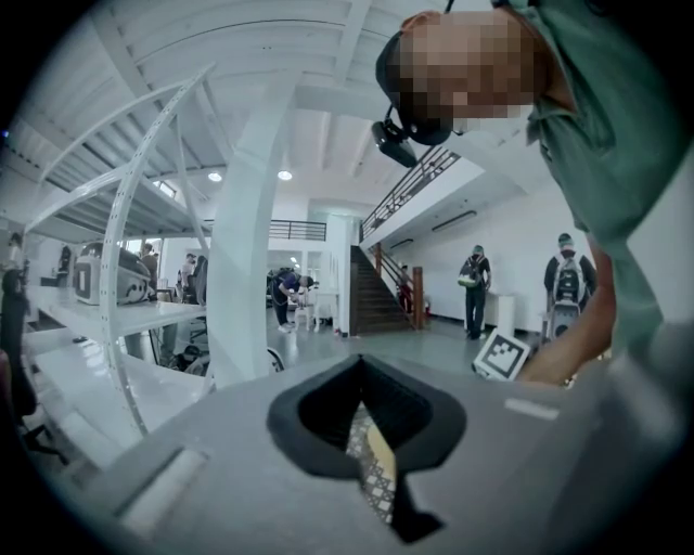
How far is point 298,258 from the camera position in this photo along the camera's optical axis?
19.543 feet

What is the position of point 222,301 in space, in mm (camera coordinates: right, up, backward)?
(-564, -113, -590)

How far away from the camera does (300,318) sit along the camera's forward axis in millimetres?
3050

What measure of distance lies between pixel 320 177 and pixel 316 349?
6119mm

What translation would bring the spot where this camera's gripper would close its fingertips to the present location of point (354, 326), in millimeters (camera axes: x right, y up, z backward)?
(2, -809, -2566)

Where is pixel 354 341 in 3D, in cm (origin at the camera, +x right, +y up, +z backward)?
(0.9, -102.3, -240.6)

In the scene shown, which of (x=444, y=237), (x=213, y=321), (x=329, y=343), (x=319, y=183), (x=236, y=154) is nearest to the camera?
(x=213, y=321)

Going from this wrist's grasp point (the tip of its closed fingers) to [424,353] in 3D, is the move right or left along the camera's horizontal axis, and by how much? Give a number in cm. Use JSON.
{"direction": "right", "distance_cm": 91.4}

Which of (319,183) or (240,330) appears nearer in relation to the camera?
(240,330)

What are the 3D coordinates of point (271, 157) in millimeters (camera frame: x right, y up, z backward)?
(-438, 634, -706)

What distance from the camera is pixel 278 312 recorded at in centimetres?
291.7

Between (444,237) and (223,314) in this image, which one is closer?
(223,314)

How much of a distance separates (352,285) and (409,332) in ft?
4.589

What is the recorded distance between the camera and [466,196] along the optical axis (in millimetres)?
2411

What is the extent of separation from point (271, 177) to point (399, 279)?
145.74 inches

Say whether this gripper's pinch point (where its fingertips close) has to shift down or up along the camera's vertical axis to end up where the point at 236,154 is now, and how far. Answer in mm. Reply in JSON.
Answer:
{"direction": "up", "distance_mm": 697}

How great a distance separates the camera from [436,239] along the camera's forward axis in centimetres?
403.6

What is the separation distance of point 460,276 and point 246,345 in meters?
2.925

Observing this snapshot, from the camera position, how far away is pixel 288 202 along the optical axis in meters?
5.545

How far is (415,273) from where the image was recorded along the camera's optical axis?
10.242 feet

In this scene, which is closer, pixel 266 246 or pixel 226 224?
pixel 226 224

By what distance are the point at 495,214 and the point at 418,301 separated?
2.342 m

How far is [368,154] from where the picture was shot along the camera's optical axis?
4.729 m

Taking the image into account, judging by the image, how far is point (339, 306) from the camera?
9.347 ft

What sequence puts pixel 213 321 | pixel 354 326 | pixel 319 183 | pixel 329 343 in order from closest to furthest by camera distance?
pixel 213 321
pixel 329 343
pixel 354 326
pixel 319 183

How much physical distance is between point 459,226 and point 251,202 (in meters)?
4.071

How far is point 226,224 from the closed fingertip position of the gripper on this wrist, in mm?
823
